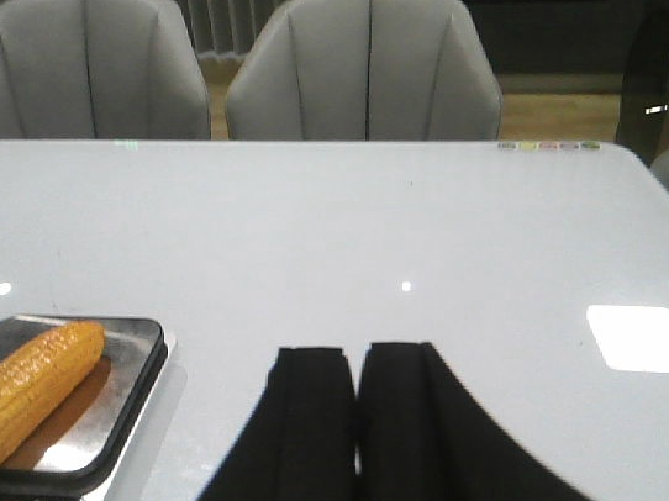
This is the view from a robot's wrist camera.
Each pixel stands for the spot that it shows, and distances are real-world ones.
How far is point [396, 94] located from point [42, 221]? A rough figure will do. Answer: approximately 65 cm
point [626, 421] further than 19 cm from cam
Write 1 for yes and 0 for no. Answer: 1
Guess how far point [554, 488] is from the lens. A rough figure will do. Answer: approximately 7 cm
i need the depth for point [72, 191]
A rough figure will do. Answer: approximately 75 cm
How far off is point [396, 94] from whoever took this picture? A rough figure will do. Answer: approximately 110 cm
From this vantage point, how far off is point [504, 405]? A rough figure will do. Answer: approximately 44 cm
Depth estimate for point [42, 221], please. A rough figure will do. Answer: approximately 69 cm
